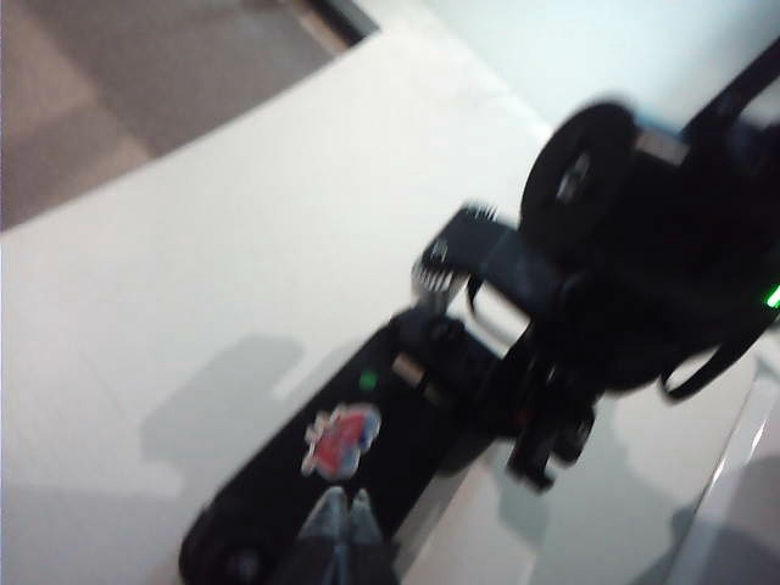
| width across the reddish logo (centimeters) | 3.6 |
